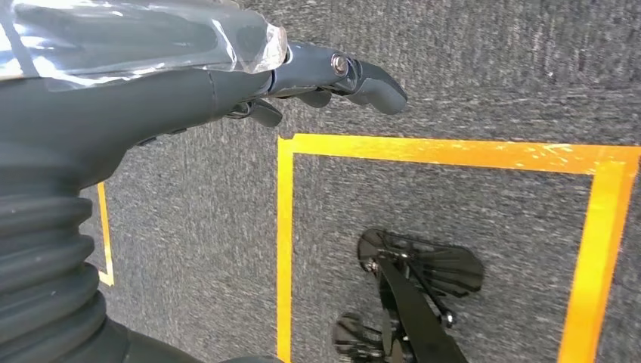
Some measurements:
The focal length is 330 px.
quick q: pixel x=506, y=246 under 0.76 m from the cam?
Yes
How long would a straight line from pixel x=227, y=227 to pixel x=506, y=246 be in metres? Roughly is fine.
0.47 m
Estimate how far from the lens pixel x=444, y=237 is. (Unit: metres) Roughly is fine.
0.47 m
